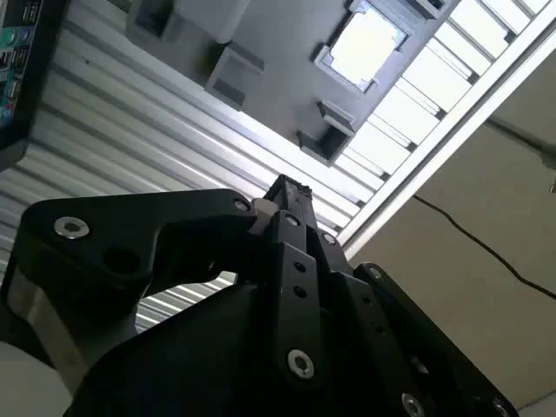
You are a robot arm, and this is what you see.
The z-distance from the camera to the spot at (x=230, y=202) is 11 cm.
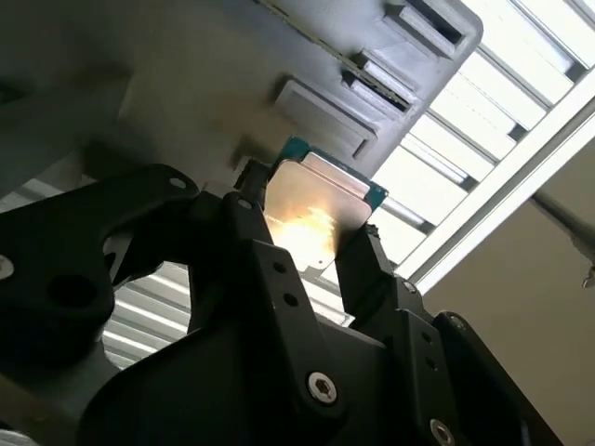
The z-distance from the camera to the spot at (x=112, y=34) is 18 cm.
